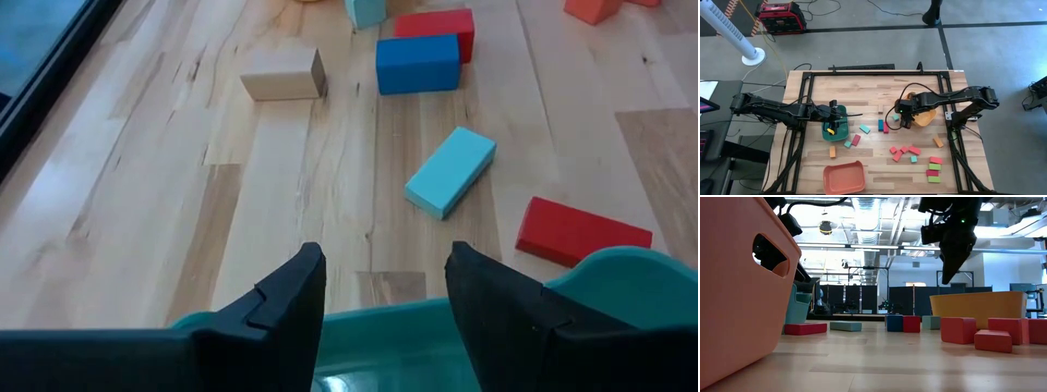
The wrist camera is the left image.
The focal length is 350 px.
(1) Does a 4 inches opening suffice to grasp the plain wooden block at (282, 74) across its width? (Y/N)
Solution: Y.
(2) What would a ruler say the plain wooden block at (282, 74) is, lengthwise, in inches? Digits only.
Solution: 2.6
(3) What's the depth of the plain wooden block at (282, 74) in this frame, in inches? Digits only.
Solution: 10.8
